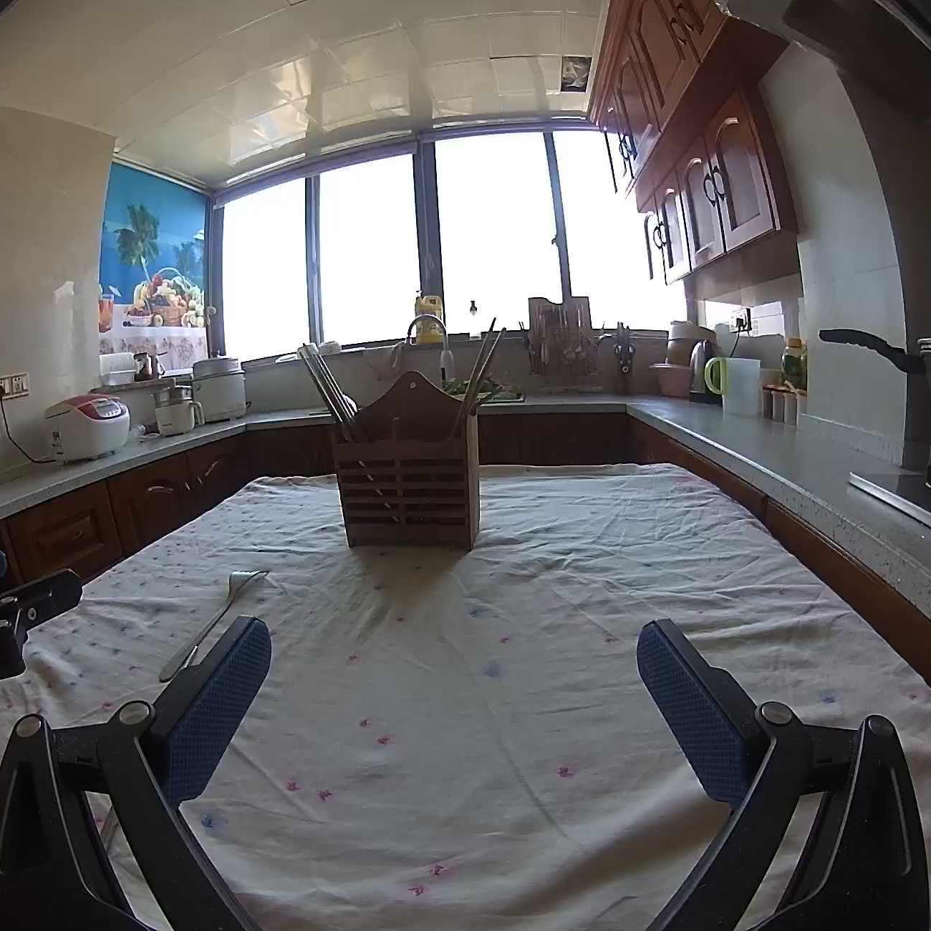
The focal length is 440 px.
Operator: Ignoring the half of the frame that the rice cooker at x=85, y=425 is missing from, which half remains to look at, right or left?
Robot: Left.
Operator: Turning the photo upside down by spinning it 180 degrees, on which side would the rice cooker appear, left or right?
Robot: Right.
